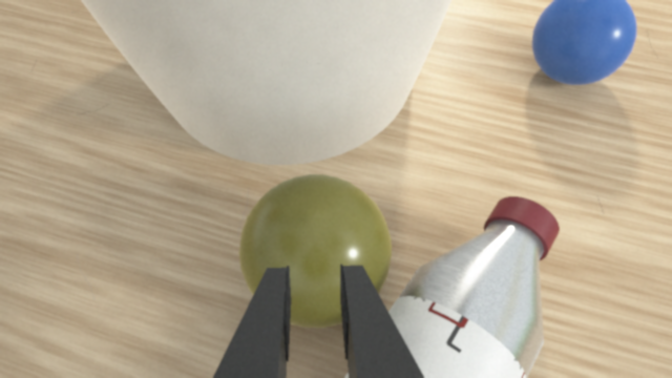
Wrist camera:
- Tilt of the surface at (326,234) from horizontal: 21 deg
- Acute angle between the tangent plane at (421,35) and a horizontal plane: 81 deg
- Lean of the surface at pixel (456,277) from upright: 65 deg
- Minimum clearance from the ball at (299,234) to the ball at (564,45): 15.2 cm
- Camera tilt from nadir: 33 deg
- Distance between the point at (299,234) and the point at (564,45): 19.8 cm
